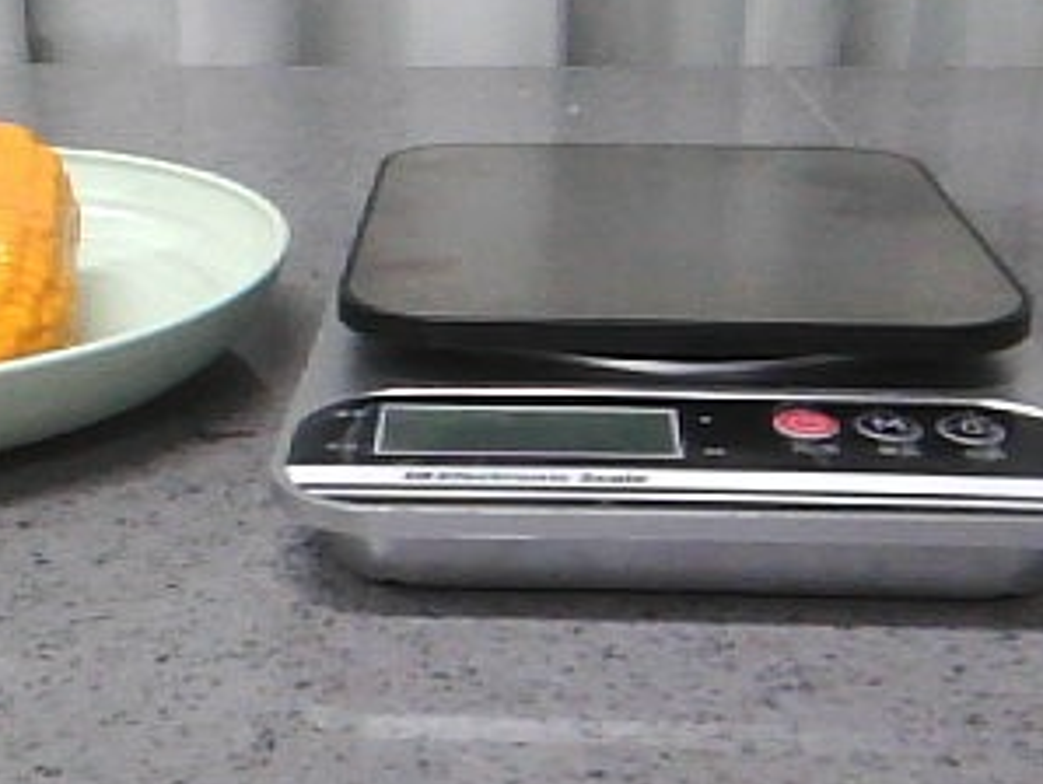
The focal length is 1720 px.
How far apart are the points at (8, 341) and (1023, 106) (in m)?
0.62
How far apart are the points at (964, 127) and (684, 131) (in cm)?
13.4
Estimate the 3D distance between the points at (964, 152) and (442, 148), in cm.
25.6
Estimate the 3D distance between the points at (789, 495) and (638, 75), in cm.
59.2
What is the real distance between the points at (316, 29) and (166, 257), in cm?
39.3
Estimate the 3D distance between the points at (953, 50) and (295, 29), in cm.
30.9
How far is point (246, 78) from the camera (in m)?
0.77
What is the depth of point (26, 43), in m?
0.78
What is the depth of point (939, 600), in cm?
28.8
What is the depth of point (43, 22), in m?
0.79
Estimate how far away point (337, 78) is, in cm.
83.6
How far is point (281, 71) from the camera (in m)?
0.77
